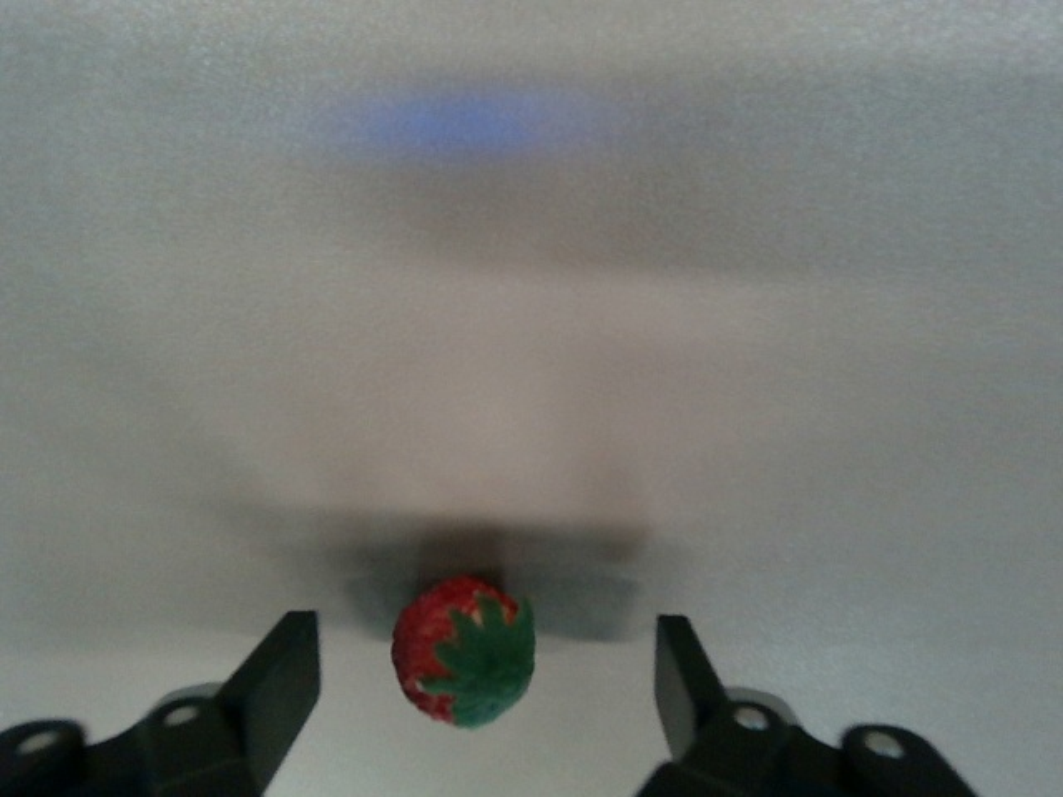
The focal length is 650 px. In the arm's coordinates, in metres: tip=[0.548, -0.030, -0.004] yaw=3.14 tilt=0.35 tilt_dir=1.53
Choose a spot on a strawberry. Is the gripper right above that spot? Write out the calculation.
Strawberry: at (462, 640)
Spot straight below the gripper: (493, 634)
Error right in the image: about -0.004 m
Error up in the image: about 0.020 m
Image right, in the arm's axes = (cos(yaw), sin(yaw)) = (cos(3.14), sin(3.14)) = (-1.000, 0.002)
Image up, in the arm's axes = (-sin(yaw), cos(yaw)) = (-0.002, -1.000)
Move = error right * image right + error up * image up = -0.004 * (-1.000, 0.002) + 0.020 * (-0.002, -1.000) = (0.004, -0.020) m
New position = tip + move = (0.548, -0.030) + (0.004, -0.020) = (0.552, -0.050) m
Distance to move = sqrt(0.004^2 + (-0.020)^2) = 0.02040 m
Lined up (within 0.02 m)? 0.02040 >= 0.02, so no
